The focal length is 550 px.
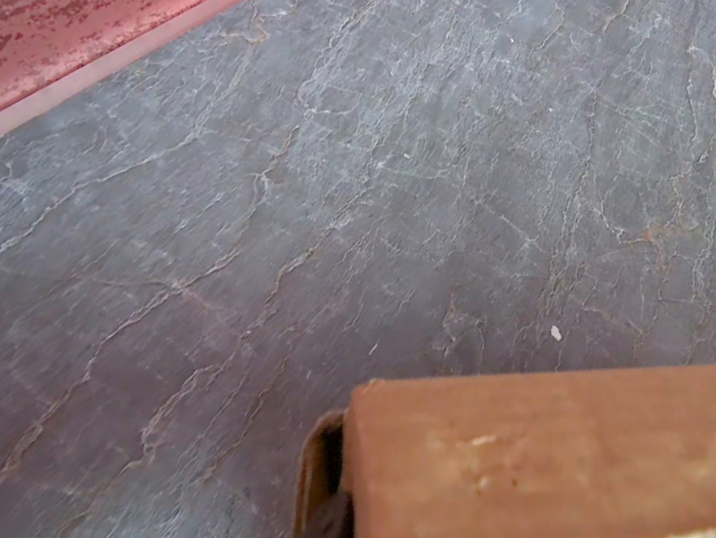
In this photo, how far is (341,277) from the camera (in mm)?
293

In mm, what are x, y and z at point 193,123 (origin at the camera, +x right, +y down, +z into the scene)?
(-90, -79, 325)

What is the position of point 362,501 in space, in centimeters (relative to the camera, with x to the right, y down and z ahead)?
(0.2, 3.0, 8.2)

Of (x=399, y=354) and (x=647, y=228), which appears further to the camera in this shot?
(x=647, y=228)

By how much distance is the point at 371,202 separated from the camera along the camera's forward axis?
12.28 inches

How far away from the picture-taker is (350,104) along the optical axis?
0.34 metres

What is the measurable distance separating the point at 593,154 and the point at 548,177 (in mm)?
41

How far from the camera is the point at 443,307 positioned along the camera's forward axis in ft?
0.95

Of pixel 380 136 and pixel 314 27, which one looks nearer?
pixel 380 136

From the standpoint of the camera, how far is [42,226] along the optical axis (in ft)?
0.97

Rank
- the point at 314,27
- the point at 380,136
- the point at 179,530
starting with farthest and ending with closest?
1. the point at 314,27
2. the point at 380,136
3. the point at 179,530

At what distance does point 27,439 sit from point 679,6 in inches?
20.02

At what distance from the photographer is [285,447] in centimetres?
25.9

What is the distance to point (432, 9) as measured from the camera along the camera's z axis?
38.0 centimetres

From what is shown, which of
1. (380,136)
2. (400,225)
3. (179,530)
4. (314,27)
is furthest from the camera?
(314,27)

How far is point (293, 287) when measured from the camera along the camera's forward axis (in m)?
0.29

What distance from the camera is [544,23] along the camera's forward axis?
0.39m

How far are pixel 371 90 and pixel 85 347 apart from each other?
7.89 inches

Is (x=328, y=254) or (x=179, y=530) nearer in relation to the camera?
(x=179, y=530)

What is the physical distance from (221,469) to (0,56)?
0.771 feet

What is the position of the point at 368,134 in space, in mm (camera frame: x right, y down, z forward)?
(8, -77, 331)

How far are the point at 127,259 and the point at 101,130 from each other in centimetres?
7.6
